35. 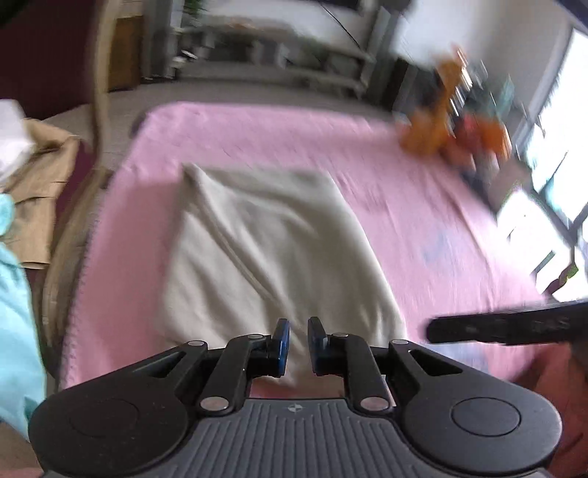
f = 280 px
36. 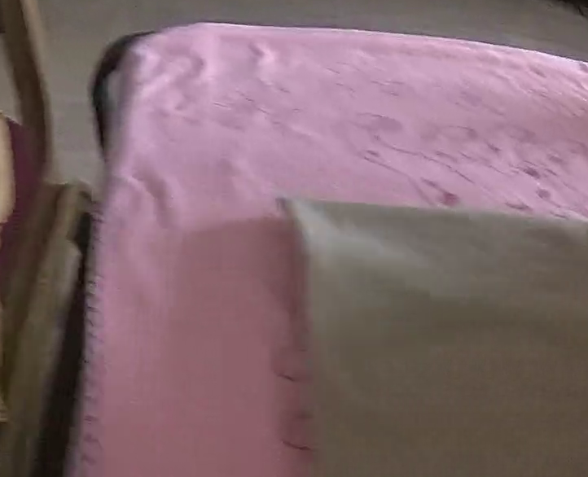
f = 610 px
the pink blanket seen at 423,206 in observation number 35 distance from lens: 41.6 centimetres.
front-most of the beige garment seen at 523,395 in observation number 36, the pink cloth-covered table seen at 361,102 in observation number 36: The beige garment.
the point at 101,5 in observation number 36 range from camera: 173.5 centimetres.
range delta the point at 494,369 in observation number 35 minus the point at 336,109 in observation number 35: -163.0 centimetres.
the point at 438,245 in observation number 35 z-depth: 35.7 centimetres.
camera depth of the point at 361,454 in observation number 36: 23.9 centimetres.
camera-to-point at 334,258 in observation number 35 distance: 23.9 centimetres.
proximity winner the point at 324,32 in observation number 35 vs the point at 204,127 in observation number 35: The point at 204,127 in observation number 35.
